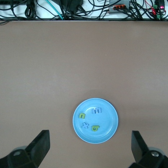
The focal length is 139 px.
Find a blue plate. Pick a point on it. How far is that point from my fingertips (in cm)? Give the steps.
Where the fingertips would meet: pixel (90, 138), depth: about 16.4 cm
Blue plate: pixel (108, 118), depth: about 63.3 cm
Ahead = object depth - fingertip depth = 63.3 - 16.4 = 46.9 cm
Right of the fingertips: about 5.3 cm
Down from the fingertips: about 8.6 cm
Straight-line distance = sqrt(ahead^2 + right^2 + down^2) = sqrt(46.9^2 + 5.3^2 + 8.6^2) = 48.0 cm
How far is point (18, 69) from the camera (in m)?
0.641
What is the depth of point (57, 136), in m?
0.627
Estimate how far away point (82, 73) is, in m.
0.649
